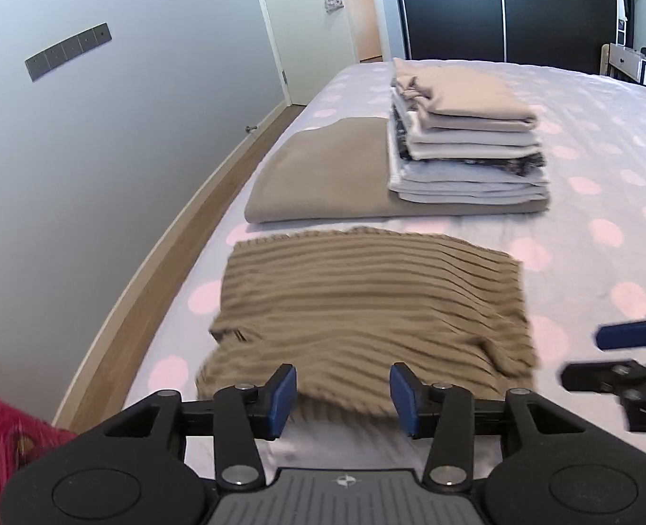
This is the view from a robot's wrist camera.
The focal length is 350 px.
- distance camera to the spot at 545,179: 18.6 inches
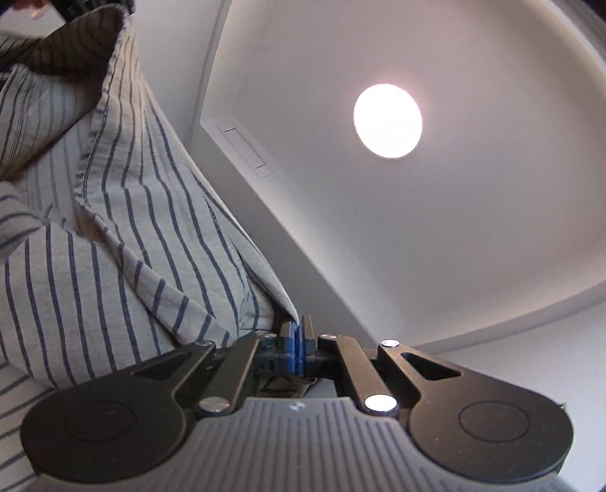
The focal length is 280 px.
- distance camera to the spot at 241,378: 2.7 inches
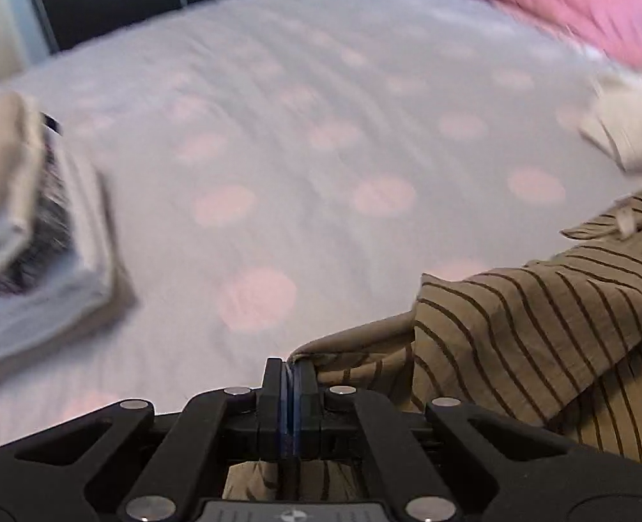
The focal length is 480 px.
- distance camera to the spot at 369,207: 19.8 inches
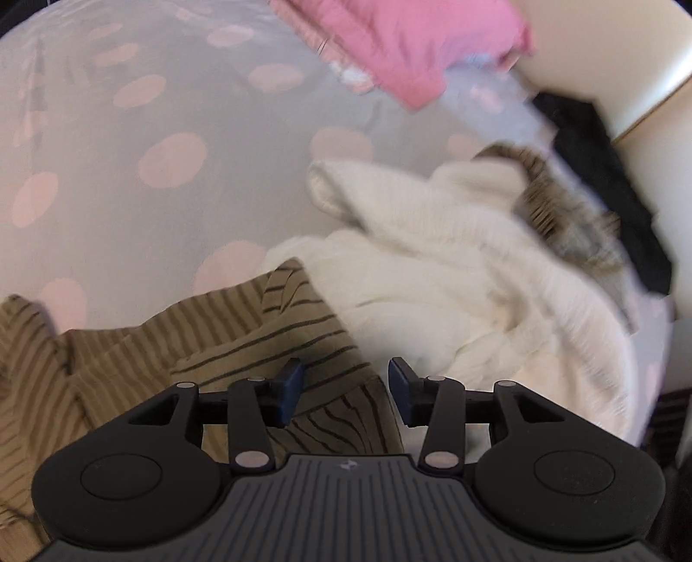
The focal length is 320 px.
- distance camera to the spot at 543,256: 9.6 inches
